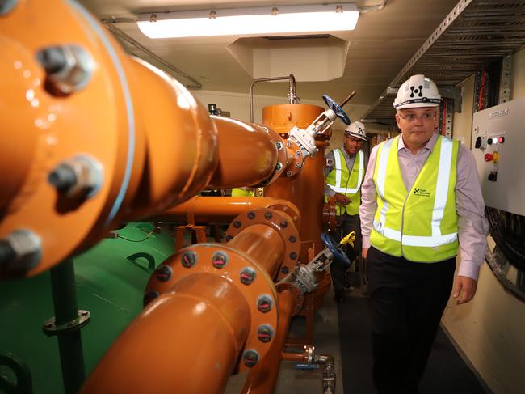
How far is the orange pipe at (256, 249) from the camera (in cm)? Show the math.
Opposite edges: (226, 242), (275, 277)
Actual span ≈ 18.3 cm
Span in pixels = √((275 − 226)² + (277 − 242)²) = 60 px
Focal length ≈ 320 px
Depth = focal length × actual span ÷ span in pixels = 320 × 18.3 ÷ 60 = 97.6 cm
